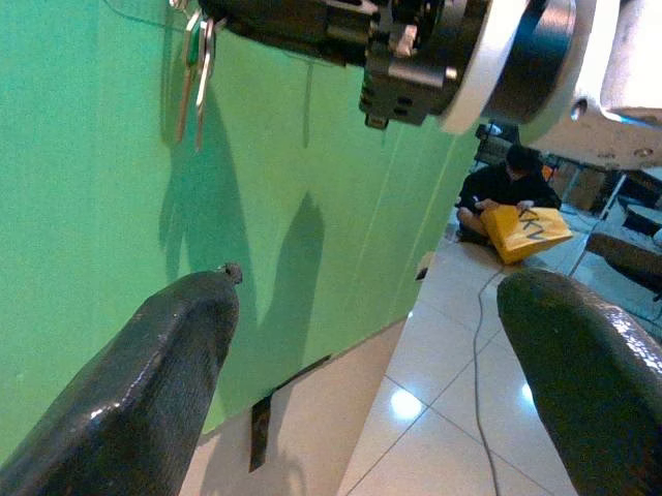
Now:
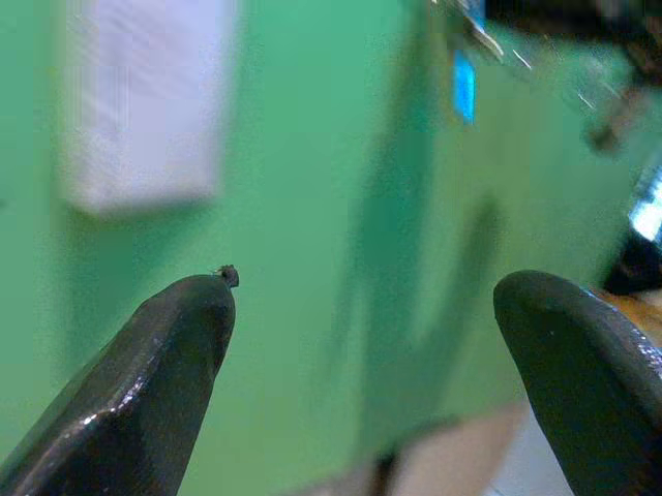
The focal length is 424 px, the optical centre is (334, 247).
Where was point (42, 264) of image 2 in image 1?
out of view
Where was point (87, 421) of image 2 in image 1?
on the gripper
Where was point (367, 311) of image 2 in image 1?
hidden
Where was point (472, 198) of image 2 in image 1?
[290, 185]
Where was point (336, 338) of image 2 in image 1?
hidden
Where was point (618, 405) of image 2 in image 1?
on the gripper
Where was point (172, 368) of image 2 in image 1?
on the gripper
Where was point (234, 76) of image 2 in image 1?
out of view
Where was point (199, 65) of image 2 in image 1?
out of view
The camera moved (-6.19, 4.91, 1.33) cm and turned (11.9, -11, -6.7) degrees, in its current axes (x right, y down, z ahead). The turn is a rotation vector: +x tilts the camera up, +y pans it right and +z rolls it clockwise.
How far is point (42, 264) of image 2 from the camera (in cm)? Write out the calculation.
Same point in image 1: out of view, so can't triangulate
Depth ≈ 13.5 cm
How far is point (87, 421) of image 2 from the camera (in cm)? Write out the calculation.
Same point in image 1: it moves with the camera, so can't triangulate
Depth ≈ 5.5 cm
